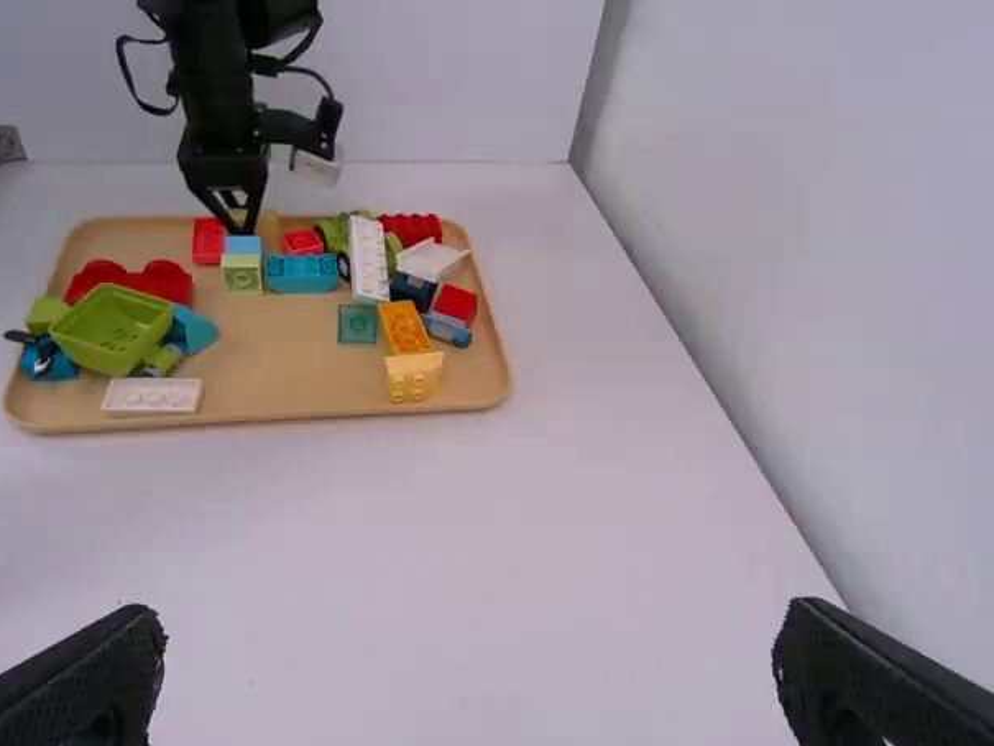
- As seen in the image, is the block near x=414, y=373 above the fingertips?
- Yes.
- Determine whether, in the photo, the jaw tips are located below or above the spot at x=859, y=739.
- Above.
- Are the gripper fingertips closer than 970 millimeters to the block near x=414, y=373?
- Yes.
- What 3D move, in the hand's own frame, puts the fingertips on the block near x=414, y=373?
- Left 46 millimeters, down 126 millimeters and forward 389 millimeters.
